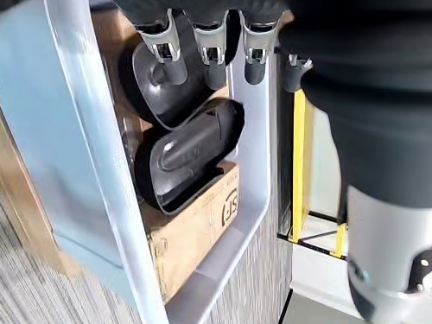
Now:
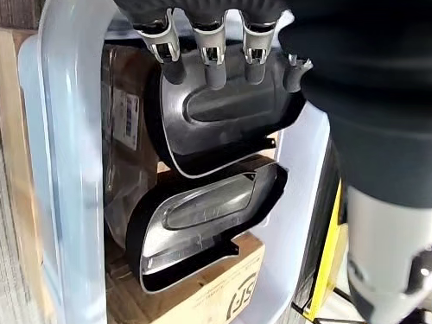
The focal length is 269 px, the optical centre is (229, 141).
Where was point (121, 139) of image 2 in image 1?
hidden
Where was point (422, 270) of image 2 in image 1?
on the gripper
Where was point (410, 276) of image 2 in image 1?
on the gripper
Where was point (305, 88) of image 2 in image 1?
on the gripper
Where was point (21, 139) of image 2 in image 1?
out of view
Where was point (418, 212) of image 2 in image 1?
on the gripper
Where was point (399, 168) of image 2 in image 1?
on the gripper
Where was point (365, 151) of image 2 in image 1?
on the gripper
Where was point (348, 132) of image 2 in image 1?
on the gripper
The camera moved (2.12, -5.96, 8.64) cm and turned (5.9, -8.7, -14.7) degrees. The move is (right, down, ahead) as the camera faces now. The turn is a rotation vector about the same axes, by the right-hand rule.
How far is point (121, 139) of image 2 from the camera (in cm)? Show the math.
In image 1: hidden, so can't triangulate
Depth ≈ 35.0 cm
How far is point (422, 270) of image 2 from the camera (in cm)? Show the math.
In image 1: it moves with the camera, so can't triangulate
Depth ≈ 6.3 cm
